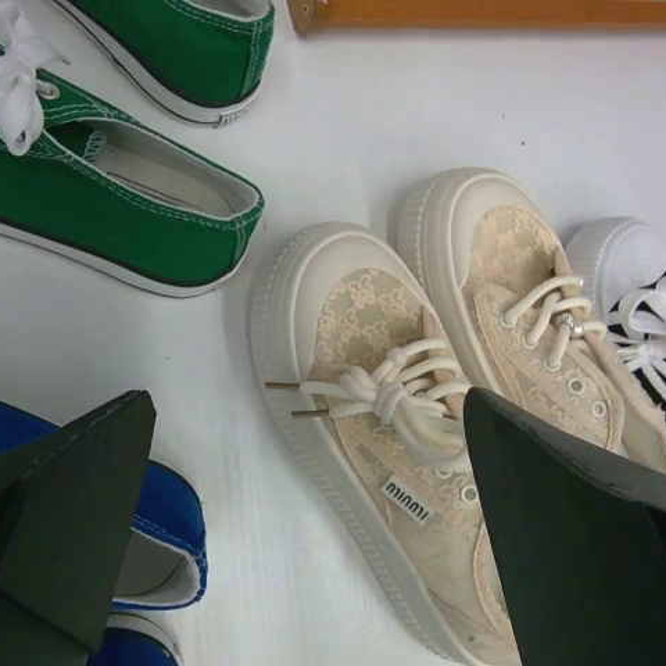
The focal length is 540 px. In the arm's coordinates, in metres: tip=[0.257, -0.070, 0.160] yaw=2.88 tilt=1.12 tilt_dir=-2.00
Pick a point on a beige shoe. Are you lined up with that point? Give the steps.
Beige shoe: at (387, 458)
Spot straight below the gripper: (221, 427)
Offset right in the image ≈ 0.068 m
Offset up in the image ≈ -0.016 m
Image right, in the arm's axes = (cos(yaw), sin(yaw)) = (cos(2.88), sin(2.88)) = (-0.966, 0.259)
Image up, in the arm's axes = (-sin(yaw), cos(yaw)) = (-0.259, -0.966)
Move = offset right × image right + offset up × image up = 0.068 × (-0.966, 0.259) + (-0.016) × (-0.259, -0.966) = (-0.062, 0.033) m
New position = tip + move = (0.257, -0.070) + (-0.062, 0.033) = (0.195, -0.037) m
Distance to move = √((-0.062)² + 0.033²) = 0.070 m
Lined up (within 0.02 m)? 0.070 ≥ 0.02, so no
